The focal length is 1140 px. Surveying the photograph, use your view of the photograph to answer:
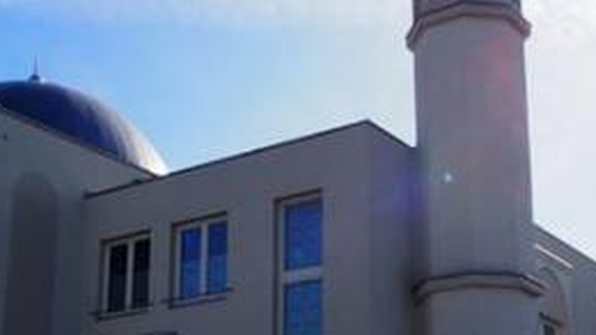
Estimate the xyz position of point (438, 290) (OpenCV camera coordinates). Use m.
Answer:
(2.16, 1.89, 17.62)

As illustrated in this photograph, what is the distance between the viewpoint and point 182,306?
748 inches

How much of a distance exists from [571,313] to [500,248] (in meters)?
6.58

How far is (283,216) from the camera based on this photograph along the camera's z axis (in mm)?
18561

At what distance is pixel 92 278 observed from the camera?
2045cm

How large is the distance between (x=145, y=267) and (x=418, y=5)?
656 cm

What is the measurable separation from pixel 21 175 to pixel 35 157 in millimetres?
564

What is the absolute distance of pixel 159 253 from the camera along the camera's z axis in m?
19.7

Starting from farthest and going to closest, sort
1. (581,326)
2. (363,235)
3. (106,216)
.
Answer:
1. (581,326)
2. (106,216)
3. (363,235)

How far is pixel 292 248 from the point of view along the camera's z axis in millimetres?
18294

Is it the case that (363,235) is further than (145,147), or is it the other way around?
(145,147)

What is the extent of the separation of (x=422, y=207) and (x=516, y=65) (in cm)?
286

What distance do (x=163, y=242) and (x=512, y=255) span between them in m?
5.92

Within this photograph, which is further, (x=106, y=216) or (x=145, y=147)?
(x=145, y=147)

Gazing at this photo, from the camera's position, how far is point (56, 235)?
2044cm

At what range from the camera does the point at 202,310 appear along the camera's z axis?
61.3 feet

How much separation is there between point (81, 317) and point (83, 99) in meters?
6.94

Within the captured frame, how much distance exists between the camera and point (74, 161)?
21359 millimetres

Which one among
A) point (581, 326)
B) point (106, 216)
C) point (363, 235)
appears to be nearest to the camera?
point (363, 235)

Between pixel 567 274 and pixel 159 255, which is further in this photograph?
pixel 567 274

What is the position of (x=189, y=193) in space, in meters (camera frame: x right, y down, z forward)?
(-1.89, 0.46, 19.71)

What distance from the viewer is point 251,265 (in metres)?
18.4

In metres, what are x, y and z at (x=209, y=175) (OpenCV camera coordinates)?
(-1.51, 0.14, 19.53)
